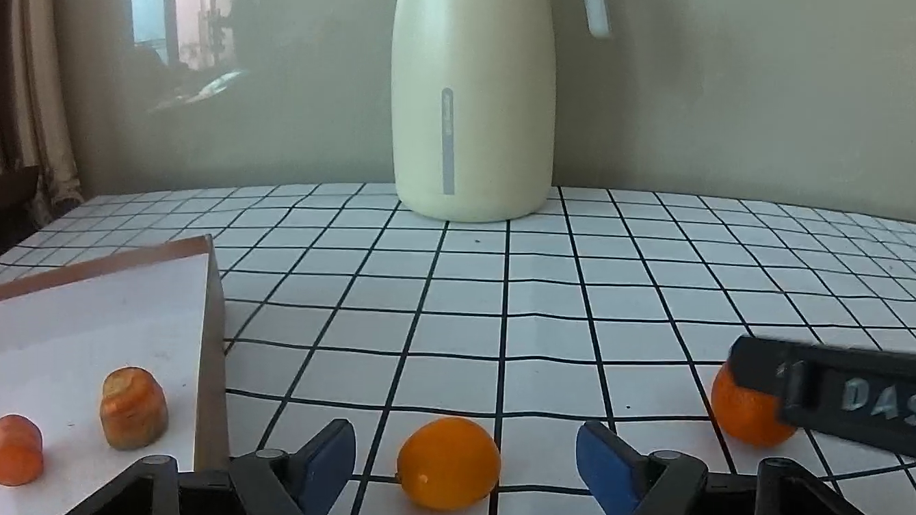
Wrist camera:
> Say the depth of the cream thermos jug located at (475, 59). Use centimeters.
I'd estimate 32.8 centimeters.
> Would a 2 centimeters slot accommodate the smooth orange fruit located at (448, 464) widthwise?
no
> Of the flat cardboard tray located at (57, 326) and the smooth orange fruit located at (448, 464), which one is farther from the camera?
The flat cardboard tray sits farther back.
